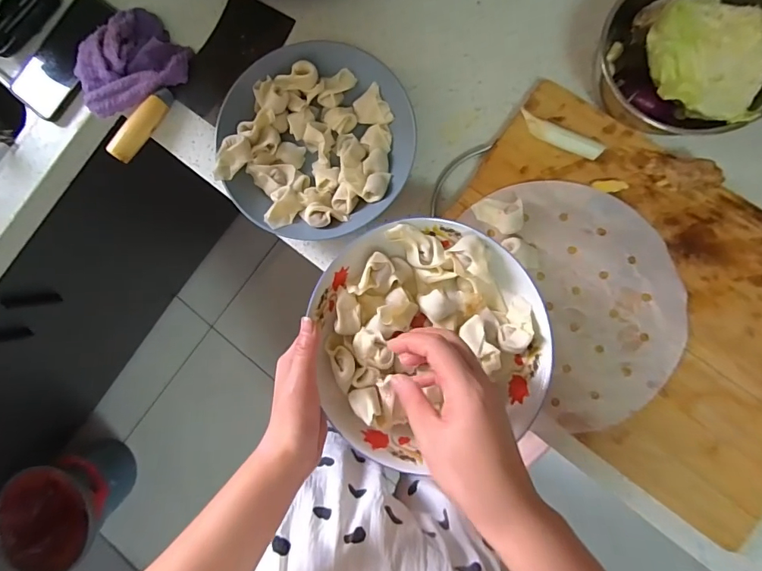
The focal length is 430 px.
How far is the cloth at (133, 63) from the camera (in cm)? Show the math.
Opposite edges: (84, 104), (189, 48)
Real span ≈ 14.6 cm
Apparent span = √((189 − 84)² + (104 − 48)²) = 119 px
Distance = focal length × real span / apparent span = 430 × 14.6 / 119 = 52.8 cm
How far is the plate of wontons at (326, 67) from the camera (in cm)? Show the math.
Opposite edges: (214, 140), (416, 140)
Real span ≈ 23.2 cm
Apparent span = 416 − 214 = 202 px
Distance = focal length × real span / apparent span = 430 × 23.2 / 202 = 49.4 cm
